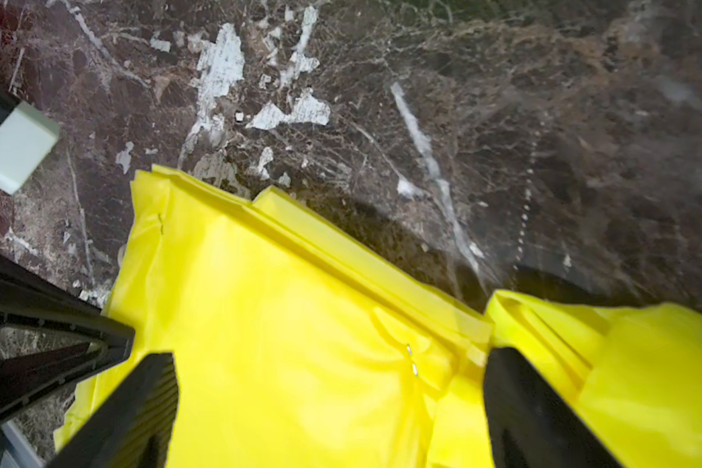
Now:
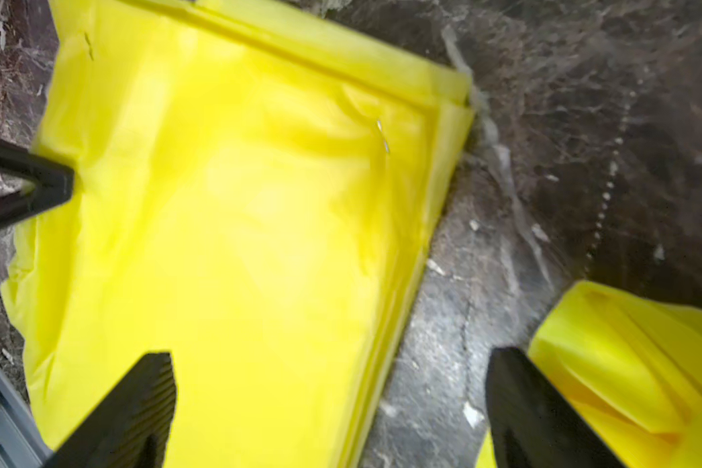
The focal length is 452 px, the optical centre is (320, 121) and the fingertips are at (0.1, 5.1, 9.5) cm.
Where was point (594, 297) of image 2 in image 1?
[510, 303]
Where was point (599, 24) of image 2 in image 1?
[509, 79]
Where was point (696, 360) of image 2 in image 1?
[584, 344]
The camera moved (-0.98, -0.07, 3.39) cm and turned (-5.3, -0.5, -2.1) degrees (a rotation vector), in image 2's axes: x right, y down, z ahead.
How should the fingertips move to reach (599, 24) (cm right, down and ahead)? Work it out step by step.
Same point in image 1: (509, 79)
Lens distortion: small
Without the rotation = (509, 79) rotated by (5.3, 0.5, 2.1) degrees = (518, 43)
Disparity in x = 518 - 599 = -81 px
Pixels from centre = 518 - 320 = 198 px
Depth = (focal length × move right - pixels from centre × move ahead) / disparity = (452 × (-0.98) - 198 × 3.39) / (-81) = (-442.96 - 671.22) / (-81) = -1114.18 / (-81) = 13.8 cm
Right of the camera ≈ 8.6 cm
Down from the camera ≈ -2.7 cm
Offset = (right, down, depth) - fingertips = (8.6, -2.7, 13.8) - (0.1, 5.1, 9.5) = (8.5, -7.8, 4.3) cm
Would the fingertips close on that exact spot? no
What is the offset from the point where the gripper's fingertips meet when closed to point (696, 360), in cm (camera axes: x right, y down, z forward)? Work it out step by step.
Same point in image 1: (584, 344)
Lens distortion: small
Without the rotation = (584, 344) rotated by (5.3, 0.5, 2.1) degrees = (571, 304)
Disparity in x = 571 - 696 = -125 px
Pixels from centre = 571 - 320 = 251 px
Depth = (focal length × move right - pixels from centre × move ahead) / disparity = (452 × (-0.98) - 251 × 3.39) / (-125) = (-442.96 - 850.89) / (-125) = -1293.85 / (-125) = 10.4 cm
Right of the camera ≈ 8.7 cm
Down from the camera ≈ 5.1 cm
Offset = (right, down, depth) - fingertips = (8.7, 5.1, 10.4) - (0.1, 5.1, 9.5) = (8.6, 0.0, 0.9) cm
Would the fingertips close on that exact spot? no
